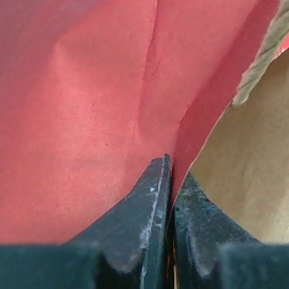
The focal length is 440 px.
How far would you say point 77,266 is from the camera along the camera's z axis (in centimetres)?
4.2

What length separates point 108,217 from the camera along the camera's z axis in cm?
10.0

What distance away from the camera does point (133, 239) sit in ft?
0.282

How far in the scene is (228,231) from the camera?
0.090 meters

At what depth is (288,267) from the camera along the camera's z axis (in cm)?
3.4
